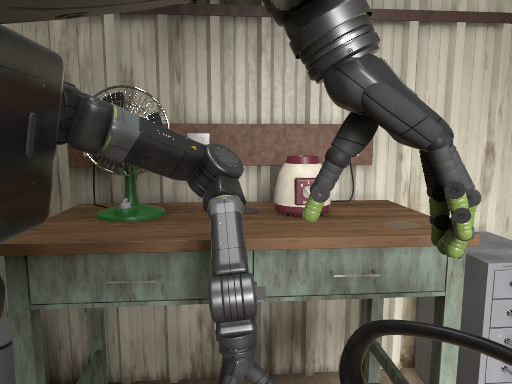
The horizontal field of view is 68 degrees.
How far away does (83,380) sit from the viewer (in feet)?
4.21

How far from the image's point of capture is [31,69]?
0.44 metres

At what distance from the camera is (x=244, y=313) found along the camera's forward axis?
567 millimetres

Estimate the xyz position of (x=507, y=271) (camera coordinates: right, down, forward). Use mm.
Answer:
(786, 248, 1196)

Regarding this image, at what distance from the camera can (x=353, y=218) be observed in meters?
1.18

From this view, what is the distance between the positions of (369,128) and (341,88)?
55 millimetres

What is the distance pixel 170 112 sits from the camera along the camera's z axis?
1.44m

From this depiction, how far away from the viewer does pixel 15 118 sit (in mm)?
424

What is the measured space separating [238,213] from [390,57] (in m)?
1.14

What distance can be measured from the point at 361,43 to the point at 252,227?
0.81 metres

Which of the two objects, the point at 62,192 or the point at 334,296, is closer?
the point at 334,296

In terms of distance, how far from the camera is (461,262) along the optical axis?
3.315 feet

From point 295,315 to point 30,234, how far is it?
1.06 meters

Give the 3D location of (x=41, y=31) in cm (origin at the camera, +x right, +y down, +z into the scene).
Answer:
(-77.7, -58.2, 138.8)

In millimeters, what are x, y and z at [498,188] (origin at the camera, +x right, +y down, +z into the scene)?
(1022, -15, 1614)

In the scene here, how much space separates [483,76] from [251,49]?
0.94 meters

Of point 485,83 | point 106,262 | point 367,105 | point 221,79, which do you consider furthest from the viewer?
point 485,83

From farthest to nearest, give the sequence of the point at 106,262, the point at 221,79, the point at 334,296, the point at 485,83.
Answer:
the point at 485,83
the point at 221,79
the point at 334,296
the point at 106,262

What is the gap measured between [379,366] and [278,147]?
39.00 inches

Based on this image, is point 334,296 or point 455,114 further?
point 455,114

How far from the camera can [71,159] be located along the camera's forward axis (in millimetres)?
1420

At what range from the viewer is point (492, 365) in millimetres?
1237
